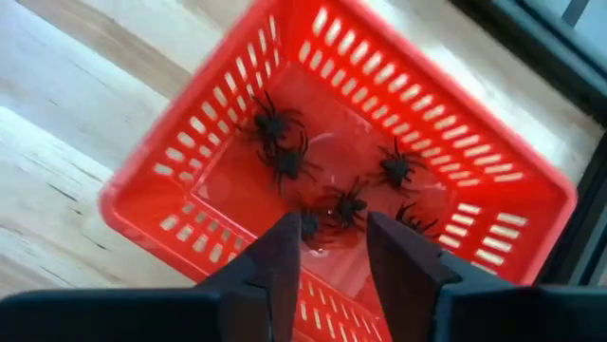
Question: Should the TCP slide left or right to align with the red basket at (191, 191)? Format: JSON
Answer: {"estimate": "left"}

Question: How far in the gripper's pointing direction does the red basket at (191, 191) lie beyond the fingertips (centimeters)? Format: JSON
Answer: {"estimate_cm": 4.2}

